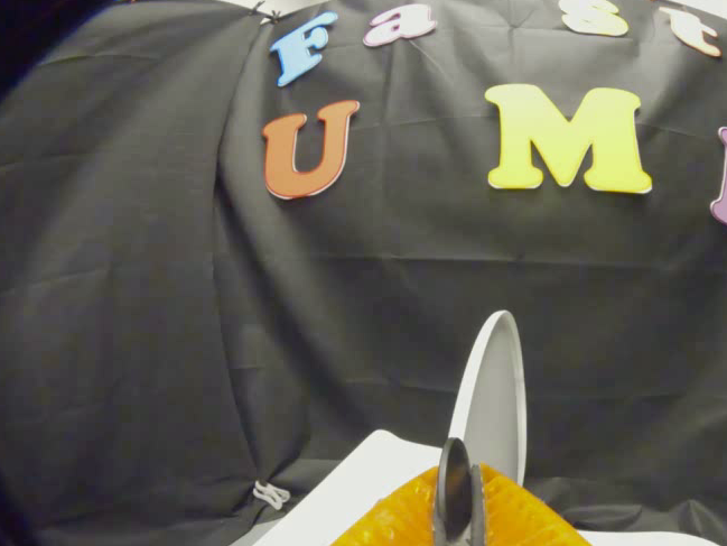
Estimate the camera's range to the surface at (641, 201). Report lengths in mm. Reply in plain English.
Relative to the camera, the surface at (641, 201) sits at a depth of 657 millimetres.

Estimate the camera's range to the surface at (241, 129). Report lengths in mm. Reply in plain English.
Relative to the camera, the surface at (241, 129) sits at a depth of 1066 millimetres.

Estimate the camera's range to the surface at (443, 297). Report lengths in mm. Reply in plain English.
Relative to the camera, the surface at (443, 297) sits at a depth of 918 millimetres.

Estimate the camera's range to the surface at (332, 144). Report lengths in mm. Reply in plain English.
Relative to the camera, the surface at (332, 144) sits at a depth of 994 millimetres.

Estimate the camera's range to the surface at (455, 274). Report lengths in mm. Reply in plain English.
Relative to the camera, the surface at (455, 274) sits at a depth of 895 millimetres.

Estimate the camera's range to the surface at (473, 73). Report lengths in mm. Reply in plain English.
Relative to the camera, the surface at (473, 73) sits at a depth of 814 millimetres.

